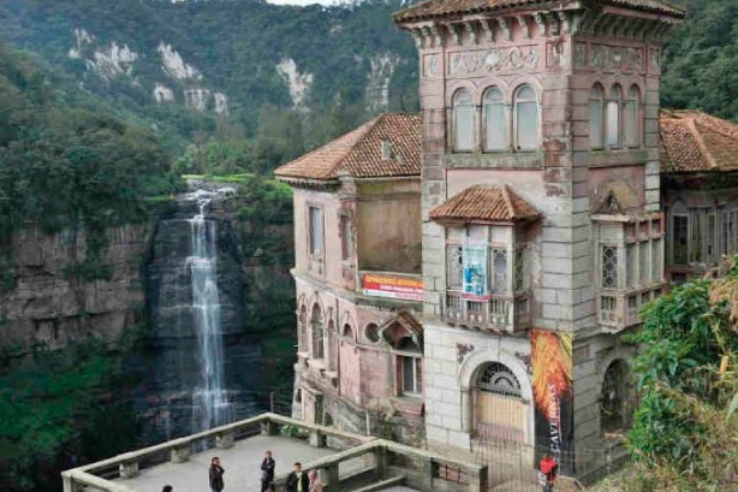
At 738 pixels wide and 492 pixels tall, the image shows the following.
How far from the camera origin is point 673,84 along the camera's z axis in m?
62.8

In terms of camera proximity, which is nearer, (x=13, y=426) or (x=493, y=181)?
(x=493, y=181)

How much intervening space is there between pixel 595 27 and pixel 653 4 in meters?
2.42

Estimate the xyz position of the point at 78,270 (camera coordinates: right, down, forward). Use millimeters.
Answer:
(-19183, 1586, 65680)

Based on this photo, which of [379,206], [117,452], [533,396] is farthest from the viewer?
[117,452]

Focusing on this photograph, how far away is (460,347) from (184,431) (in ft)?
109

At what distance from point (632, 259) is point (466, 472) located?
23.4ft

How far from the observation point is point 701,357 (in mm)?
14230

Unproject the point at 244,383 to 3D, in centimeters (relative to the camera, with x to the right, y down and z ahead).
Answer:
(-782, 862, 6250)

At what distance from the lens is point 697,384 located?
13.6 m

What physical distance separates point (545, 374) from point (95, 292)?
4765 centimetres

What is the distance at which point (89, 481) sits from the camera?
875 inches

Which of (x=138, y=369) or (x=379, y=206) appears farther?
(x=138, y=369)

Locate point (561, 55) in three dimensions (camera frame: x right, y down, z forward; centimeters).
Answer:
(458, -450, 2337)

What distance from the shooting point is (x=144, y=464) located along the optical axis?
25646 mm

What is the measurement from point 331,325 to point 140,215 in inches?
1510

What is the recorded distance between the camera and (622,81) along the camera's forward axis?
2519 cm

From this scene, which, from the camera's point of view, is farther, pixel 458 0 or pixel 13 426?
pixel 13 426

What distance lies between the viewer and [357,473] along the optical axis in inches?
894

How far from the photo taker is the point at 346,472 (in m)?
23.2

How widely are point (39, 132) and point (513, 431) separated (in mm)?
50481

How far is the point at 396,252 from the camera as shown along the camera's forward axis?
31420 mm

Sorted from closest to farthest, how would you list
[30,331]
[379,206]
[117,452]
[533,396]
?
[533,396] → [379,206] → [117,452] → [30,331]
